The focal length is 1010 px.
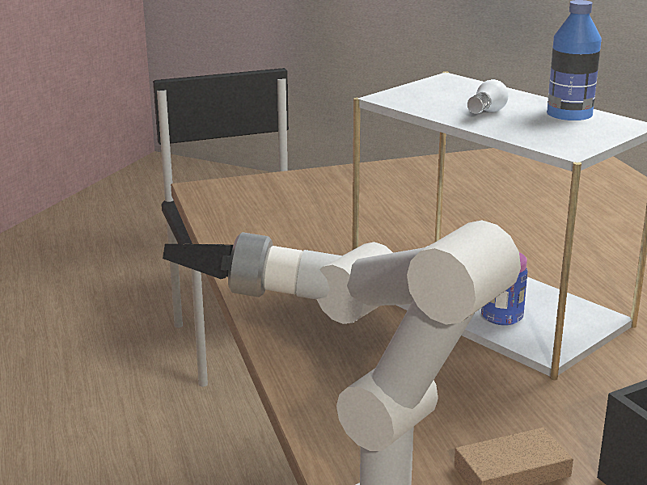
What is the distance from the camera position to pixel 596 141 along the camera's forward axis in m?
1.353

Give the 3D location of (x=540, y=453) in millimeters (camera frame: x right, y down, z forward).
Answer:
(260, 253, 1213)

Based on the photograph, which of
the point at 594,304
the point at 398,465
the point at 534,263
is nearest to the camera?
the point at 398,465

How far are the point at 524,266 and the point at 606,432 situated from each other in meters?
0.361

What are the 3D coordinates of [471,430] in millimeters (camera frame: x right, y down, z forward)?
(191, 242, 1303)

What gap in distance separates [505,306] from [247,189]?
72.4 centimetres

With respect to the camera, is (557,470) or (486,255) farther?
(557,470)

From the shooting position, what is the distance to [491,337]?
4.887ft

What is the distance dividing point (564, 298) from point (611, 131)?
24.1 cm

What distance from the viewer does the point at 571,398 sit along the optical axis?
1367mm

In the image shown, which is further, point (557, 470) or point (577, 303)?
point (577, 303)

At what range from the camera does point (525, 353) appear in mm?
1448

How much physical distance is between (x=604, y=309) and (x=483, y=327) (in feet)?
0.667

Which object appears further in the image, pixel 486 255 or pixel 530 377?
pixel 530 377

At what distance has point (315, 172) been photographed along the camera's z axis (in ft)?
7.012

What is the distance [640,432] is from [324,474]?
0.371 m

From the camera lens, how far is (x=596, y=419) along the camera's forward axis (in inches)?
52.14

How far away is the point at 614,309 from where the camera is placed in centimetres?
159.1

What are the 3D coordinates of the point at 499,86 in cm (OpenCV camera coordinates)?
(25.0, -22.3, 144.3)

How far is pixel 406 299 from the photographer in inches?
40.56

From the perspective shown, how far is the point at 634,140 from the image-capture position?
4.482ft

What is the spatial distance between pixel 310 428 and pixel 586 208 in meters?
0.892

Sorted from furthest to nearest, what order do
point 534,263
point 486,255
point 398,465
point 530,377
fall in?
point 534,263, point 530,377, point 398,465, point 486,255
